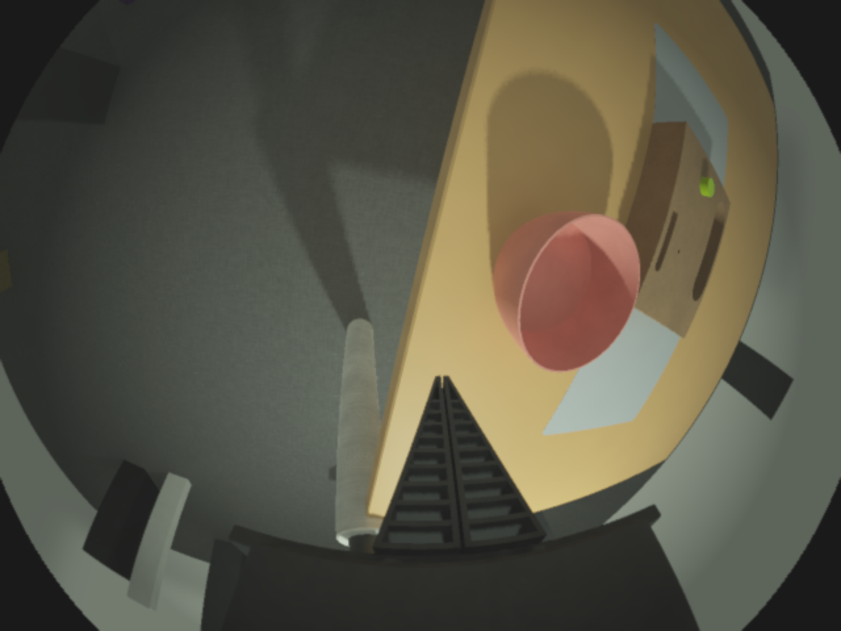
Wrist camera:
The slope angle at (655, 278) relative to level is 1 deg.
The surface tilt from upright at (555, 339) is 12 deg.
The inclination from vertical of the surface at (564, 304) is 90 deg.
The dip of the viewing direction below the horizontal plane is 64 deg.
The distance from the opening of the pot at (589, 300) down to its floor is 5.1 cm.
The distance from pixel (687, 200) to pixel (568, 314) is 17.3 cm.
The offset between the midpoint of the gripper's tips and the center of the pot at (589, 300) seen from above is 11.4 cm.
